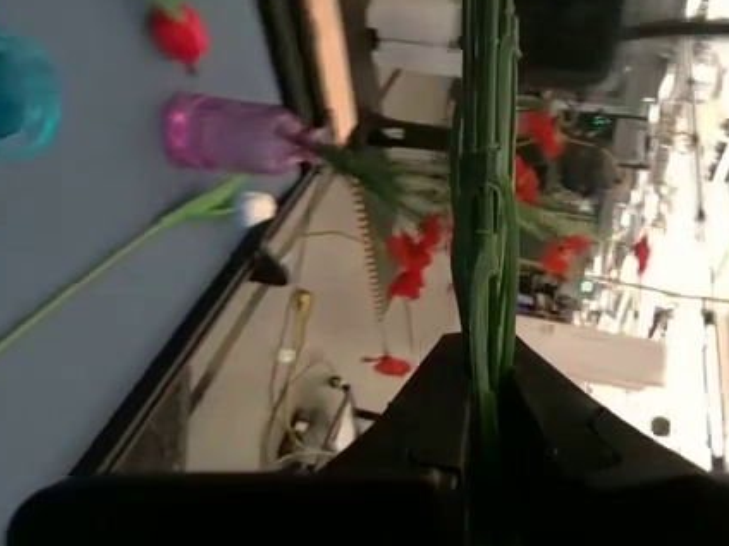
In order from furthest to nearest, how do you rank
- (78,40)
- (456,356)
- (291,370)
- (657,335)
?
(657,335), (291,370), (78,40), (456,356)

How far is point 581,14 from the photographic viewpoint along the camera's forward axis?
179 millimetres

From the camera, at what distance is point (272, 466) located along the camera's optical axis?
2858mm

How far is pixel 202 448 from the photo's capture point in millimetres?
2238

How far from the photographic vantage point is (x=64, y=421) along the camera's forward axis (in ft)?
1.45

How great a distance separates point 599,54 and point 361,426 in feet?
12.30

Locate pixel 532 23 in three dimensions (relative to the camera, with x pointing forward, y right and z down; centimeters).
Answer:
(18.4, 5.8, -8.6)

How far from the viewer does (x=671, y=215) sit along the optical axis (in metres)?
4.07

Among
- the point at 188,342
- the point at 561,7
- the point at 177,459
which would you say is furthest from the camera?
the point at 177,459

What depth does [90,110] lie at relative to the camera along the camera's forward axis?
0.41 meters

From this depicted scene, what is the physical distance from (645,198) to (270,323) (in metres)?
3.15

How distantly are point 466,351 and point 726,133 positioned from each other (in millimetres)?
4690

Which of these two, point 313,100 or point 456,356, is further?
point 313,100

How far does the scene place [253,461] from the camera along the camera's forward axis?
2.67m

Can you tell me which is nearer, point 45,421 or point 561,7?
point 561,7

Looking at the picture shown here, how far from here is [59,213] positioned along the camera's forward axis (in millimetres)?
402

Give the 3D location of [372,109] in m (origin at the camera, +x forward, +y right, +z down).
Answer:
(3.172, 0.052, -0.940)

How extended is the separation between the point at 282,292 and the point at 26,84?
96.94 inches

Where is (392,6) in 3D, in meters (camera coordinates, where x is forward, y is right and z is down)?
(2.947, 0.157, -1.437)

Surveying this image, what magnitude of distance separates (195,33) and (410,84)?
140.46 inches

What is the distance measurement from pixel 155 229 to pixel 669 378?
441.0cm

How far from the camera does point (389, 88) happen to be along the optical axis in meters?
3.43

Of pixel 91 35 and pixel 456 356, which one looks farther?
pixel 91 35
